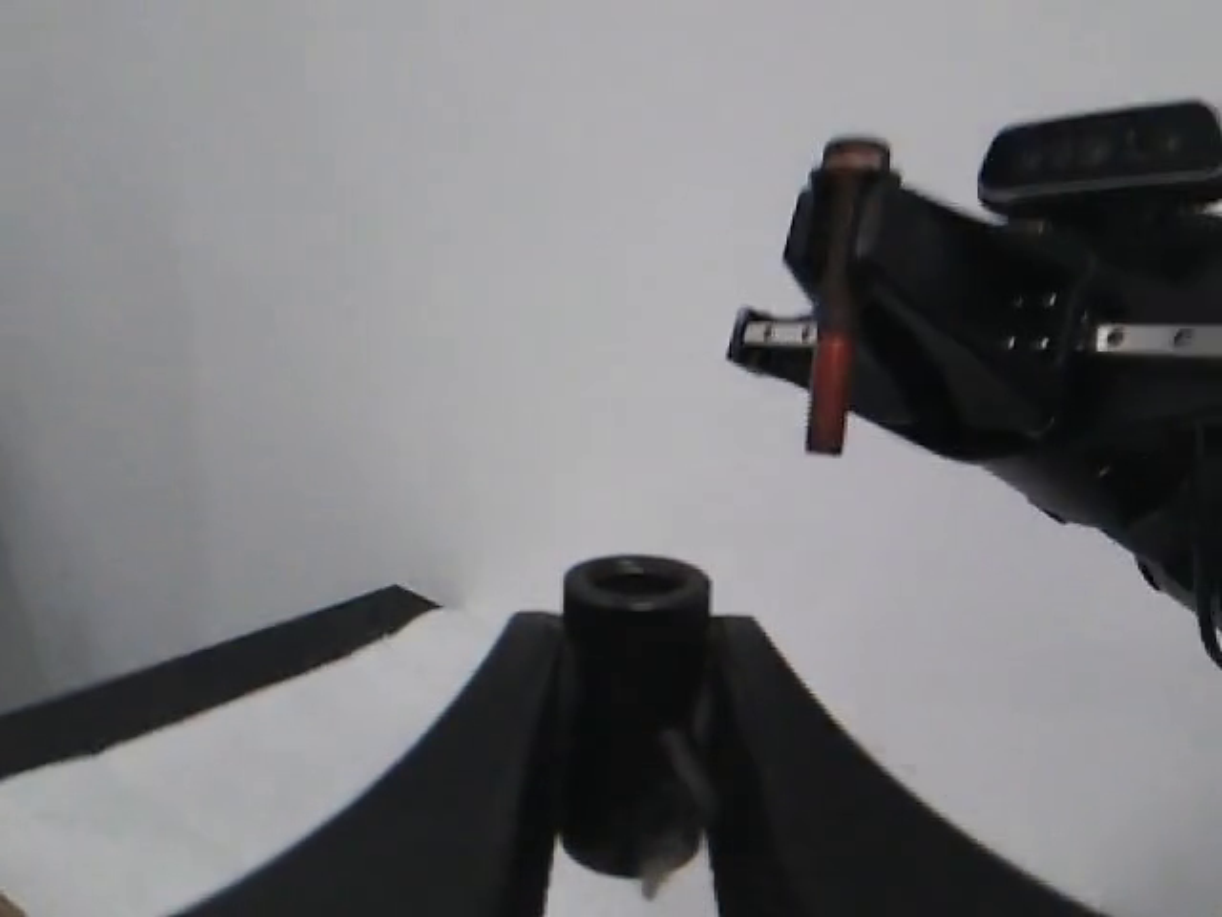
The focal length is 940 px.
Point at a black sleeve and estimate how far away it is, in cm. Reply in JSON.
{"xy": [636, 738], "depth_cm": 10.9}
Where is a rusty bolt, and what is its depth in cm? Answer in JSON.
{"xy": [831, 323], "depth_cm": 22.7}
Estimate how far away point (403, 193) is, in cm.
81.7
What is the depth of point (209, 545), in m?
1.05
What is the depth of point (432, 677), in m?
0.76
